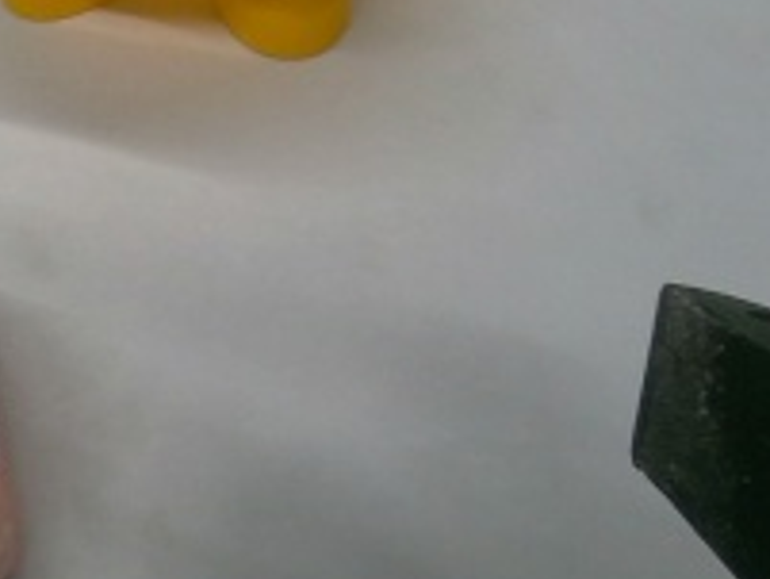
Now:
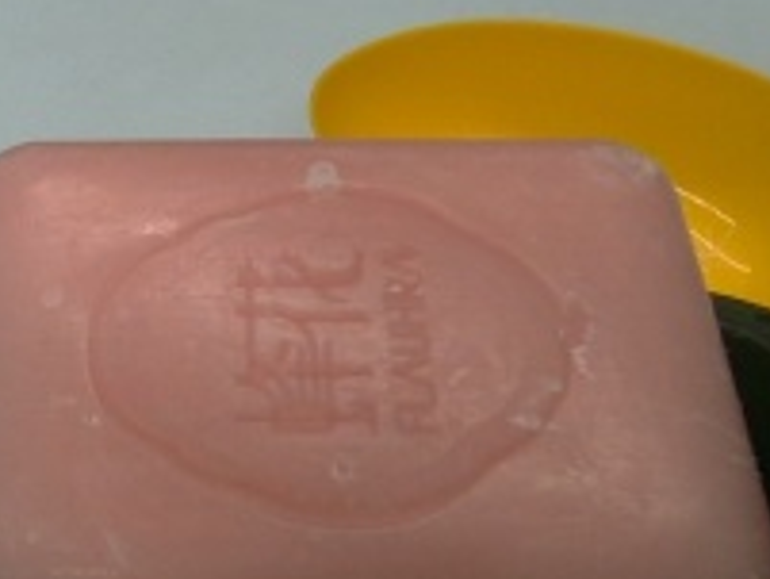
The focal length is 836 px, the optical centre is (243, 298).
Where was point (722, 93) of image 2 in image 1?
out of view
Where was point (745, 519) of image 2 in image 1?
moved
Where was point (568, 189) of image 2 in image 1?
moved
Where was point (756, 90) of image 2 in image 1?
out of view
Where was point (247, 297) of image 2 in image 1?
moved
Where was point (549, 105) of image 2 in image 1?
out of view
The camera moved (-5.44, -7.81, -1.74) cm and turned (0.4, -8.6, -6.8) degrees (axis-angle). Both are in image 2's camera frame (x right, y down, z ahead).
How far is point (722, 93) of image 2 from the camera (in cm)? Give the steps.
Same point in image 1: out of view, so can't triangulate
Depth by eye ≈ 19.1 cm
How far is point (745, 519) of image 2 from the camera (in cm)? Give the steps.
Same point in image 1: it moved, so can't triangulate
Depth by eye ≈ 6.8 cm
